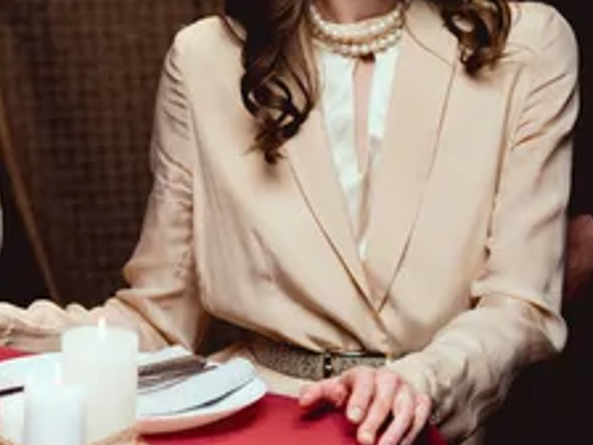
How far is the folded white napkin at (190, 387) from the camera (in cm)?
188.4
